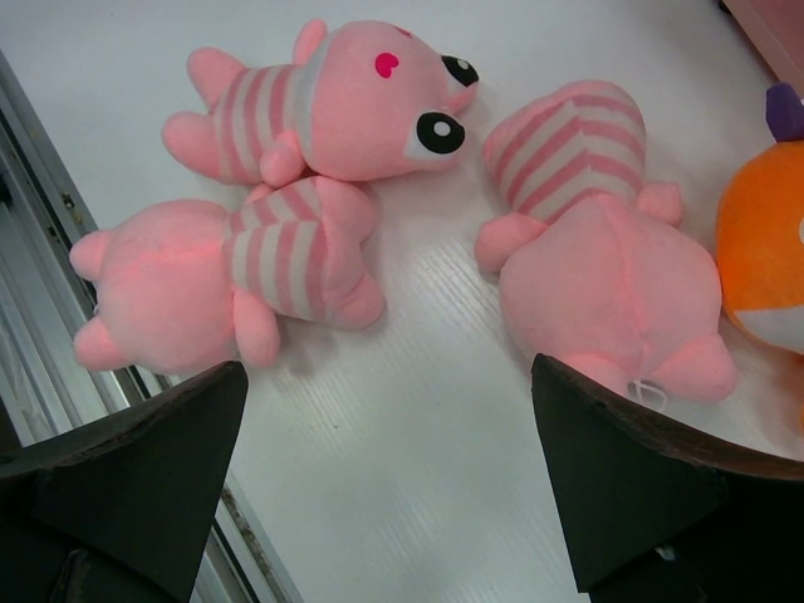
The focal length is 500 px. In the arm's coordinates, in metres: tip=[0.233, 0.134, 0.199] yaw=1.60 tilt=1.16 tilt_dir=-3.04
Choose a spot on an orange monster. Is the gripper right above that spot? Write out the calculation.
Orange monster: at (766, 264)
Where the gripper would land: (446, 410)
Error right in the image: about 0.163 m
Error up in the image: about 0.059 m
Image right, in the arm's axes = (cos(yaw), sin(yaw)) = (cos(1.60), sin(1.60)) = (-0.029, 1.000)
Image up, in the arm's axes = (-sin(yaw), cos(yaw)) = (-1.000, -0.029)
Move = error right * image right + error up * image up = 0.163 * (-0.029, 1.000) + 0.059 * (-1.000, -0.029) = (-0.064, 0.161) m
Target = tip + move = (0.233, 0.134) + (-0.064, 0.161) = (0.169, 0.295) m
Distance to move = sqrt((-0.064)^2 + 0.161^2) = 0.173 m
Lined up (within 0.02 m)? 0.173 >= 0.02, so no
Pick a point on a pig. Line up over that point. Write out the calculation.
Pig: at (603, 239)
Where the gripper would land: (446, 410)
Error right in the image: about 0.088 m
Error up in the image: about 0.074 m
Image right, in the arm's axes = (cos(yaw), sin(yaw)) = (cos(1.60), sin(1.60)) = (-0.029, 1.000)
Image up, in the arm's axes = (-sin(yaw), cos(yaw)) = (-1.000, -0.029)
Move = error right * image right + error up * image up = 0.088 * (-0.029, 1.000) + 0.074 * (-1.000, -0.029) = (-0.077, 0.086) m
Target = tip + move = (0.233, 0.134) + (-0.077, 0.086) = (0.156, 0.220) m
Distance to move = sqrt((-0.077)^2 + 0.086^2) = 0.115 m
Lined up already (within 0.02 m)? 0.115 >= 0.02, so no
